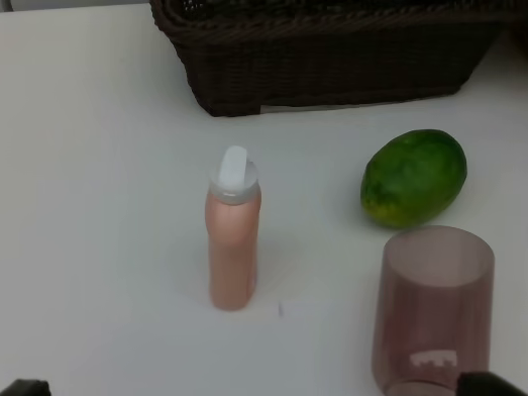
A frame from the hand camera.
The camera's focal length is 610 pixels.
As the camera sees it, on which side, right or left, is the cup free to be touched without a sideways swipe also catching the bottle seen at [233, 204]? Right
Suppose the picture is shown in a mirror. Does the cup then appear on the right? No
